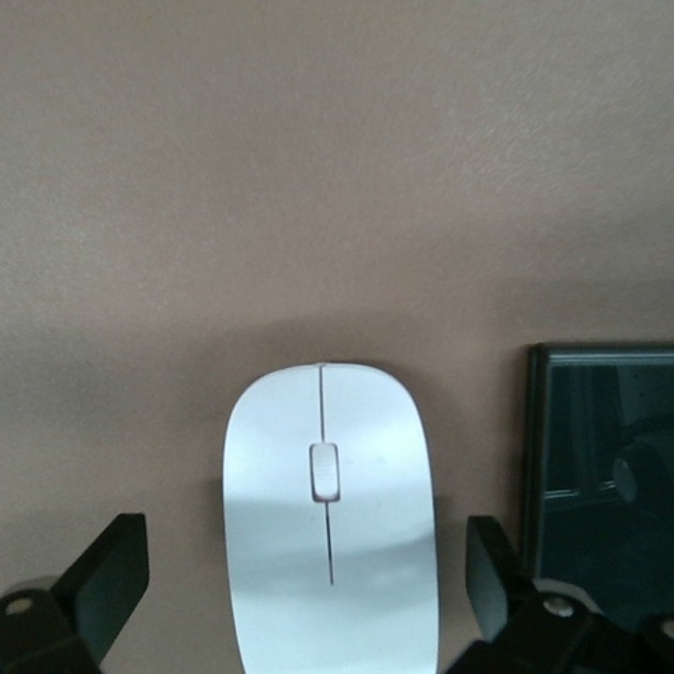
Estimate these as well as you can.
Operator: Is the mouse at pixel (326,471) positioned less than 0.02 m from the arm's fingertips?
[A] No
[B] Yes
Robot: [A]
